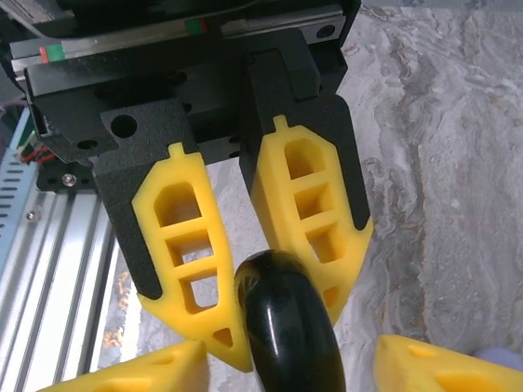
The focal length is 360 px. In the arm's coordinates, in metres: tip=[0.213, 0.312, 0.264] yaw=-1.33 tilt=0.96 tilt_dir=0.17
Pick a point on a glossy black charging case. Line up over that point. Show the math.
Glossy black charging case: at (291, 375)
Spot straight below the gripper: (292, 354)
Offset right in the image ≈ -0.001 m
Offset up in the image ≈ -0.006 m
Image right, in the arm's axes = (cos(yaw), sin(yaw)) = (cos(-1.33), sin(-1.33)) = (0.238, -0.971)
Image up, in the arm's axes = (-sin(yaw), cos(yaw)) = (0.971, 0.238)
Move = offset right × image right + offset up × image up = -0.001 × (0.238, -0.971) + (-0.006) × (0.971, 0.238) = (-0.006, 0.000) m
New position = tip + move = (0.213, 0.312) + (-0.006, 0.000) = (0.207, 0.312) m
Distance to move = √((-0.006)² + 0.000²) = 0.006 m
Lined up to begin with (within 0.02 m)? 0.006 < 0.02, so yes
